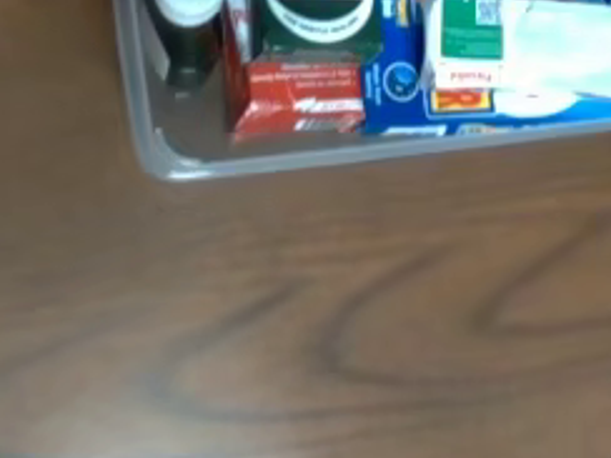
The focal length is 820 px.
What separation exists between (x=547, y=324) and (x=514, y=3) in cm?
18.7

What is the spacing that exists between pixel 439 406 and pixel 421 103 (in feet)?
0.564

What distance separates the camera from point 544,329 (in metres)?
0.499

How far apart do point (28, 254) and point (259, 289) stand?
0.128 m

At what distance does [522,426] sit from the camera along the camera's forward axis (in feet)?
1.618

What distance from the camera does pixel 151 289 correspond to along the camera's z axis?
1.450 ft

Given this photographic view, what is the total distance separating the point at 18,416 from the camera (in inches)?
16.58

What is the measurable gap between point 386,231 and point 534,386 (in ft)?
0.410

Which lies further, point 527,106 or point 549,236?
point 549,236

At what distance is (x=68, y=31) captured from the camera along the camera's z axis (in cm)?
43.7

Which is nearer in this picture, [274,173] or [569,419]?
[274,173]

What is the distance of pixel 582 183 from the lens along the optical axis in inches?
20.03

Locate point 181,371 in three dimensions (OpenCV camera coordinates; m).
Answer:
(-0.069, 0.078, 0.444)

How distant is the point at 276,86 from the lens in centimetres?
41.1

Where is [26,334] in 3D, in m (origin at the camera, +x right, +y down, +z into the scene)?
(-0.150, 0.056, 0.424)

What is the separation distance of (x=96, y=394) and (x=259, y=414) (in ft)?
0.295

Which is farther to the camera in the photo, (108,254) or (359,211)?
(359,211)

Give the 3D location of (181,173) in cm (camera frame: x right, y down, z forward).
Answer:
(-6.7, -3.0, 43.2)

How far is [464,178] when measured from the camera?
0.491 m

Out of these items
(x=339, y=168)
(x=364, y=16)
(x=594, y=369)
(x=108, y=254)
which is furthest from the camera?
(x=594, y=369)

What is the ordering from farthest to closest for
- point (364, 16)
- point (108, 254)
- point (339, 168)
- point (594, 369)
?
point (594, 369) → point (339, 168) → point (108, 254) → point (364, 16)

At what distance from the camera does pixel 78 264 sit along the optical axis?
1.419ft

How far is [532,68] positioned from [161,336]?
24.3 cm
